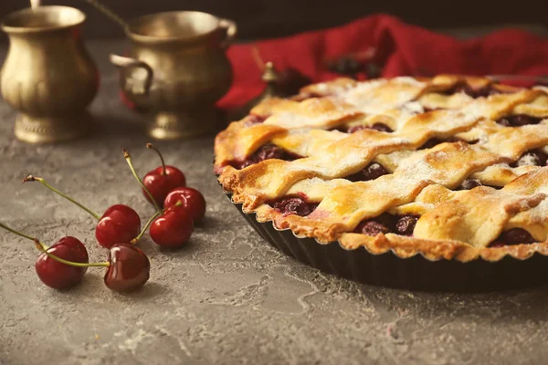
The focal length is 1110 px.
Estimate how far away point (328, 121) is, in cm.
65.1
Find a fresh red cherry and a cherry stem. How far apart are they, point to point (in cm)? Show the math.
Fresh red cherry: pixel (109, 221), depth: about 60.1 cm
Cherry stem: pixel (60, 193), depth: about 59.2 cm
Difference across the image: about 2.9 cm
Depth difference = 60.1 - 59.2 = 0.9 cm
Distance = sqrt(difference across the image^2 + depth difference^2) = sqrt(2.9^2 + 0.9^2) = 3.0 cm
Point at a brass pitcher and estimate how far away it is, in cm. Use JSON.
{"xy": [177, 70], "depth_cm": 72.4}
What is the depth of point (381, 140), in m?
0.62
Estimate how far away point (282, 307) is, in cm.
55.2
